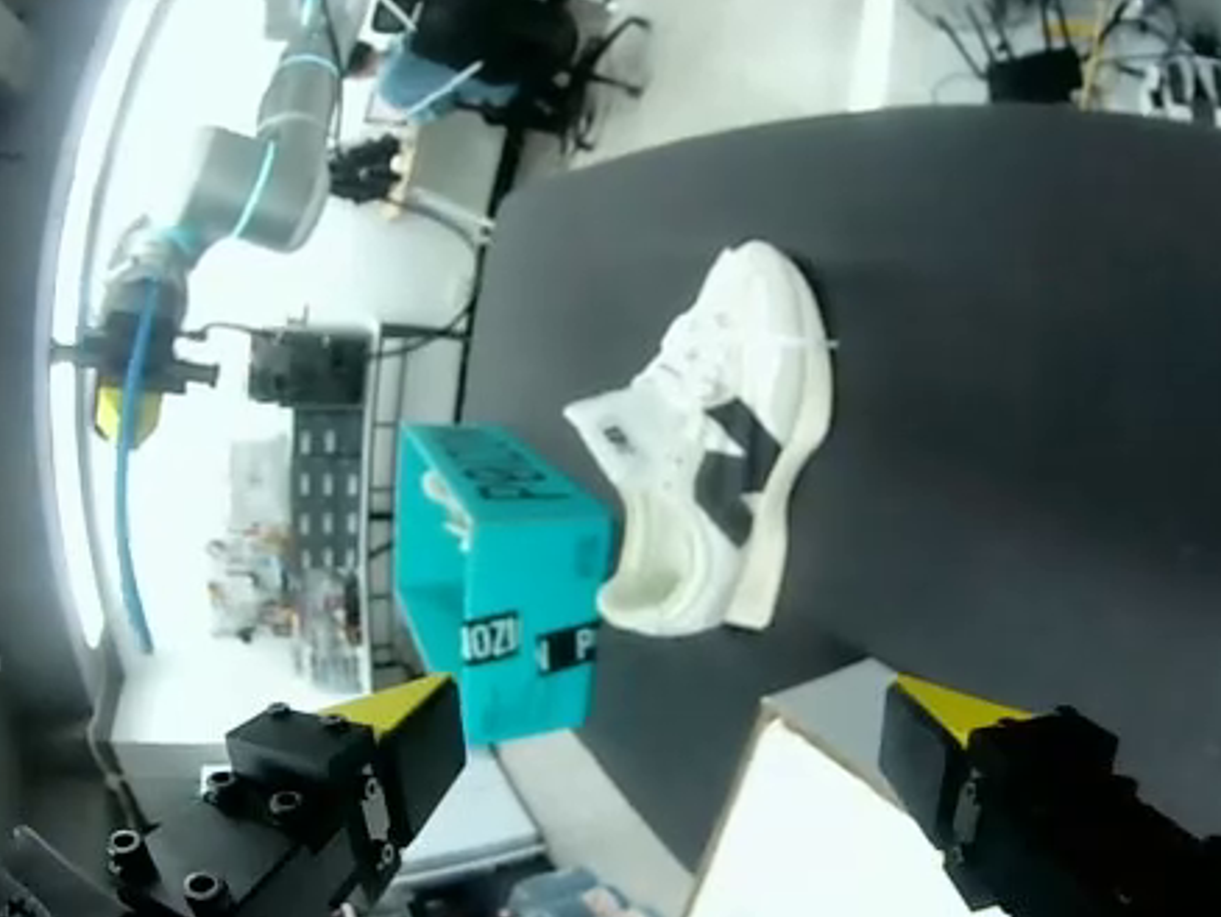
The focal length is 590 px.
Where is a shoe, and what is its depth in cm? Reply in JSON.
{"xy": [703, 447], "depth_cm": 37.7}
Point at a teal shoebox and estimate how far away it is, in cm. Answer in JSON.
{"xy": [503, 544], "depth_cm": 54.5}
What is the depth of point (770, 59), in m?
1.421
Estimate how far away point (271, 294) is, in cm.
247.0
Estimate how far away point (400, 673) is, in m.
3.376
